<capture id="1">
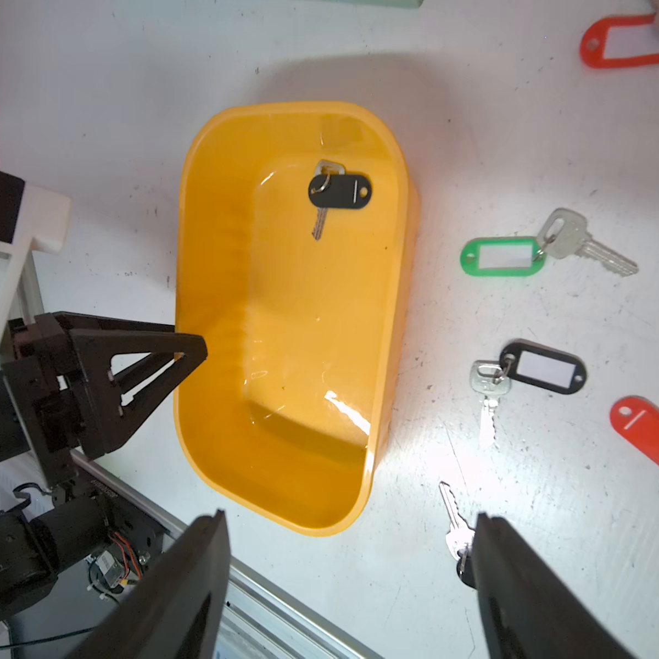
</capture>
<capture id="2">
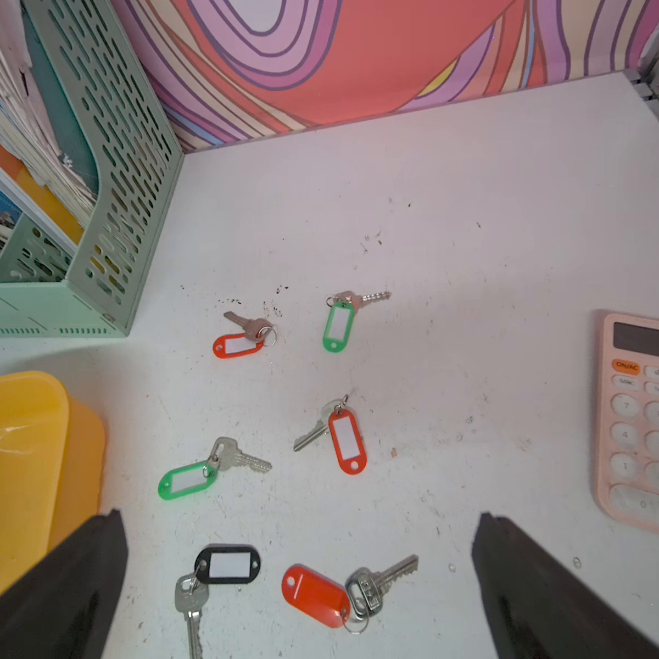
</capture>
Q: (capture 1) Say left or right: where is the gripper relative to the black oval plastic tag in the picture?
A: left
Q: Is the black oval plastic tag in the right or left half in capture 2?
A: left
